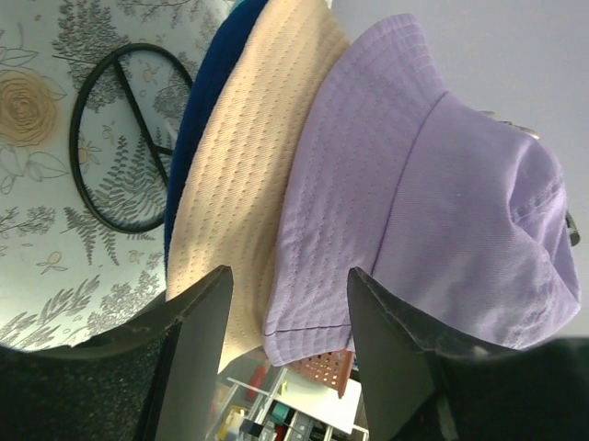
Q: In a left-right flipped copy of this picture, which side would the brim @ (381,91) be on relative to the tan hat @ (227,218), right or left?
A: left
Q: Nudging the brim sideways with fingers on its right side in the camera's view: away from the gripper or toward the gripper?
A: toward the gripper
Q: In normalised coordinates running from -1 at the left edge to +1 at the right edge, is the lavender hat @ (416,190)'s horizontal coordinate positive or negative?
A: positive
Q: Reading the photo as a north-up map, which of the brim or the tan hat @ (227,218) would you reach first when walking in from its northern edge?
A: the brim
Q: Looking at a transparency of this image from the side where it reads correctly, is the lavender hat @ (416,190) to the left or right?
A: right
